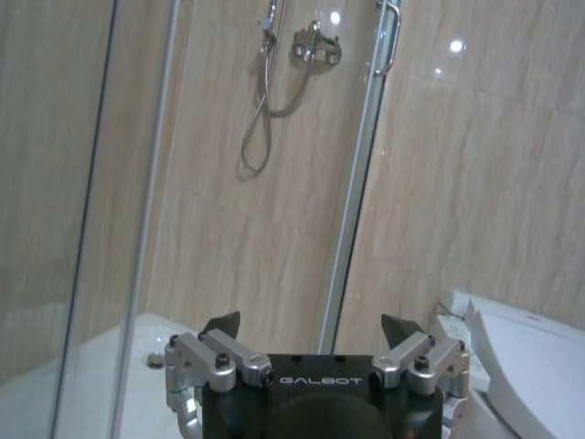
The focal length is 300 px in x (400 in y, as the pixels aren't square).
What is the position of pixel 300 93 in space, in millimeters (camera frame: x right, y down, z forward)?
(16, -434, 1367)

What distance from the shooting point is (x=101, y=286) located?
1145mm

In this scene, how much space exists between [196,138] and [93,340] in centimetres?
76.1

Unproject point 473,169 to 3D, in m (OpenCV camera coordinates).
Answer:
(0.761, -0.162, 1.283)

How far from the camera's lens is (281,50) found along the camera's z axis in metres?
1.377

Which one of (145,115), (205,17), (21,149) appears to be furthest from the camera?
(205,17)

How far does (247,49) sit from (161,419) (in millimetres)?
1193

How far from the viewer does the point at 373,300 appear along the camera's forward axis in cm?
133.1

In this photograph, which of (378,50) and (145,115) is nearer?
(378,50)

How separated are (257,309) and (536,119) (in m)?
1.358

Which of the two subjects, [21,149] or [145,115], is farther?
[145,115]

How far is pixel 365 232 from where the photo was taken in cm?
132.8

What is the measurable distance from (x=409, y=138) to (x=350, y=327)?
685mm

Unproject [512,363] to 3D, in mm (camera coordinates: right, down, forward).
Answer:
(592, 297, 813)

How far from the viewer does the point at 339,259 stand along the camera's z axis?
36.53 inches

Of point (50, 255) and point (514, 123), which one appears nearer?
point (50, 255)

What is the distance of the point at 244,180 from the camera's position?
54.93 inches

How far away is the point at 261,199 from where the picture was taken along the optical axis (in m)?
1.386

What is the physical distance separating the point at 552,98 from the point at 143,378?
6.112ft

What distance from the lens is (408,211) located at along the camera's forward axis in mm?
1312

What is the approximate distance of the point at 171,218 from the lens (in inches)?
56.43

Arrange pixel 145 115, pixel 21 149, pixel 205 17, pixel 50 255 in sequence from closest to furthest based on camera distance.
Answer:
pixel 21 149 → pixel 50 255 → pixel 145 115 → pixel 205 17

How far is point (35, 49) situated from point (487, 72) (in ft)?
5.193
